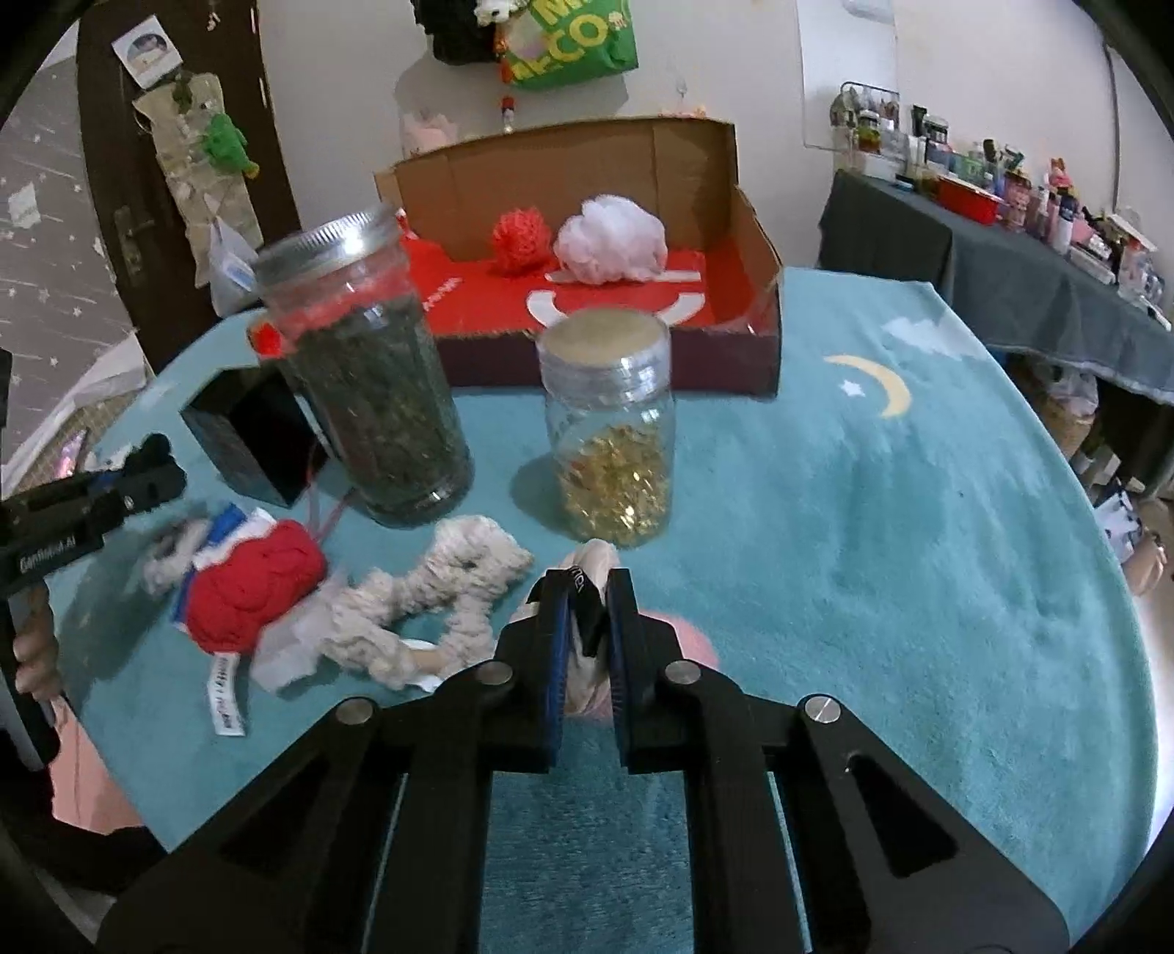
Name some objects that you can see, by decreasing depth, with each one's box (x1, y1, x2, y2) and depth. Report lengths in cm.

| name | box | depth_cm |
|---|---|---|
| red yarn bundle | [491, 208, 553, 275] | 36.0 |
| open cardboard box | [375, 117, 781, 396] | 31.1 |
| black box | [181, 362, 326, 507] | 17.4 |
| cream knotted yarn | [321, 516, 533, 690] | 14.7 |
| glass jar with gold flakes | [539, 308, 675, 547] | 12.9 |
| red yarn bundle | [186, 520, 327, 654] | 12.9 |
| glass jar with dark contents | [255, 205, 472, 525] | 12.0 |

